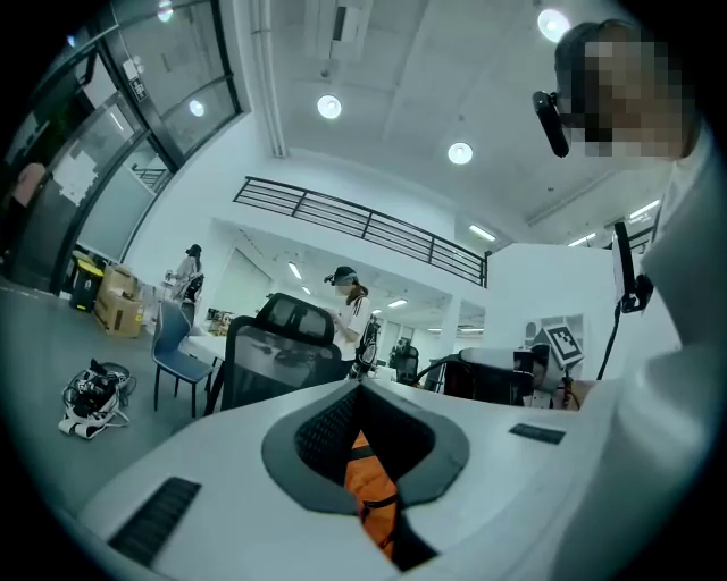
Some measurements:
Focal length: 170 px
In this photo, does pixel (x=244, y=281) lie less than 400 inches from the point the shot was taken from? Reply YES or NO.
YES
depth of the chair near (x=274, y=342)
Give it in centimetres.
68.4 centimetres
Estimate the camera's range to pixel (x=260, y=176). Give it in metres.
3.345 metres
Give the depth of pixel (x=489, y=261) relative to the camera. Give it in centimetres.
370.1 centimetres
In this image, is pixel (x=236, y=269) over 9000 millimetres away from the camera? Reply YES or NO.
NO
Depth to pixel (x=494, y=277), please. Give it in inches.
133.4 inches
